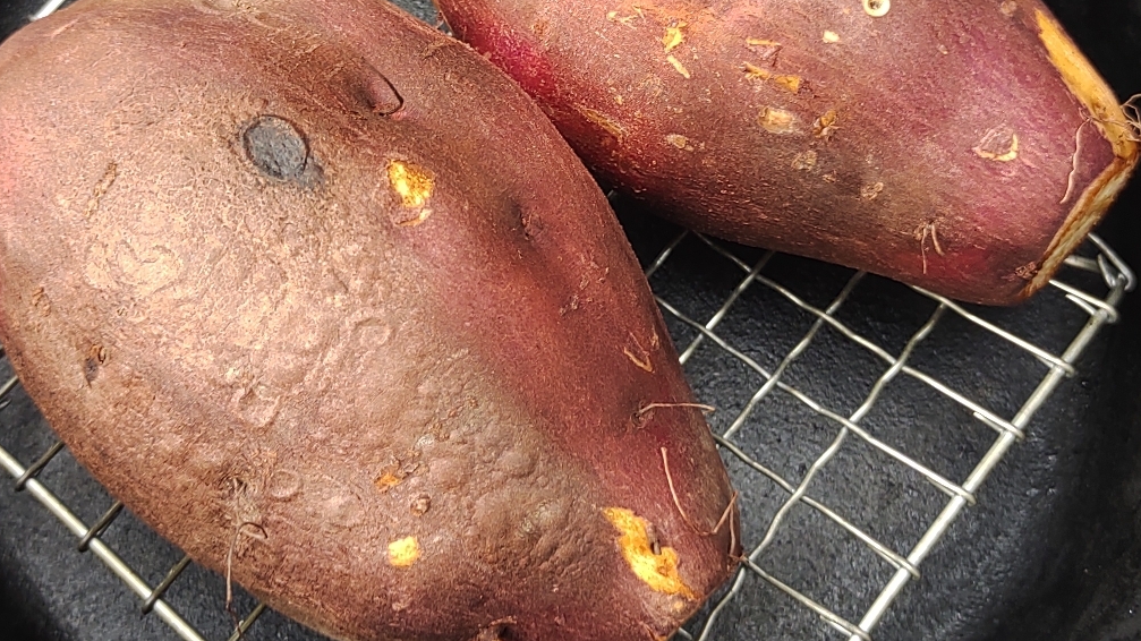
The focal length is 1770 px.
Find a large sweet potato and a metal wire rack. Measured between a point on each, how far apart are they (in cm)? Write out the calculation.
Large sweet potato: pixel (339, 319), depth ~ 26.1 cm
Metal wire rack: pixel (740, 322), depth ~ 33.5 cm
Gap across the image ~ 6.8 cm
Depth gap = 33.5 - 26.1 = 7.4 cm
Total distance = sqrt(gap across the image**2 + depth gap**2) = sqrt(6.8**2 + 7.4**2) = 10.0 cm
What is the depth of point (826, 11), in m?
0.28
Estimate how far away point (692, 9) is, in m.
0.29
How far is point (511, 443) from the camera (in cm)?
26.5
